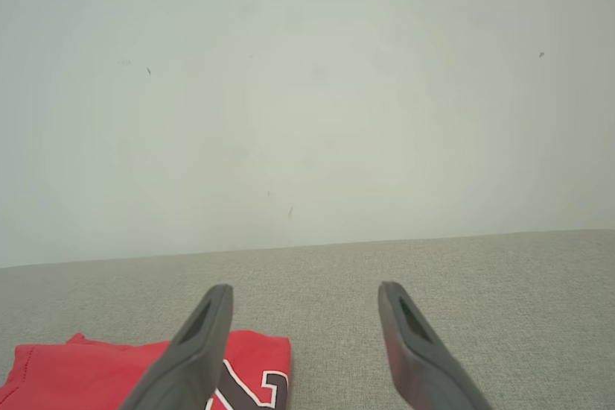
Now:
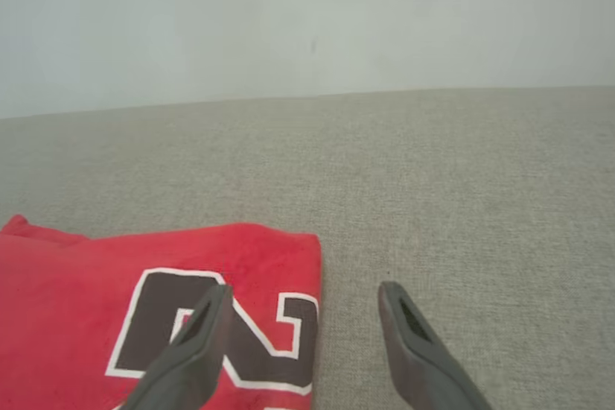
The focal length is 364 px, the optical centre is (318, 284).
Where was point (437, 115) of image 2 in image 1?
[372, 260]
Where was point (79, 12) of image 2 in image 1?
[116, 189]
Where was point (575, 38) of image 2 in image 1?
[473, 202]
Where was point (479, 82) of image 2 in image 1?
[412, 233]
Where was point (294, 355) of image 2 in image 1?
[272, 405]
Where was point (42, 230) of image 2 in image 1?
[94, 344]
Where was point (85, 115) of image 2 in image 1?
[117, 263]
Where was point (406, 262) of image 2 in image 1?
[346, 354]
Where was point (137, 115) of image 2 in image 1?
[159, 263]
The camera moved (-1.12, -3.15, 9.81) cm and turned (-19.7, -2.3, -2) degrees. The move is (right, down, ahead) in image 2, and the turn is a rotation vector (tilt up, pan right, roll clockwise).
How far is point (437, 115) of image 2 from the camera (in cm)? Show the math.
In image 1: (372, 260)
Lens distortion: small
Without the rotation = (372, 260) rotated by (19.7, 2.3, 2) degrees = (396, 128)
Disparity in x = 396 - 437 = -41 px
Pixels from centre = 396 - 318 = 78 px
Depth = (focal length × move right - pixels from centre × move ahead) / disparity = (364 × (-1.12) - 78 × 9.81) / (-41) = (-407.68 - 765.18) / (-41) = -1172.86 / (-41) = 28.6 cm
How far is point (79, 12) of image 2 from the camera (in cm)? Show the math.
In image 1: (116, 189)
Lens distortion: too large to triangulate
Estimated depth ≈ 46.6 cm
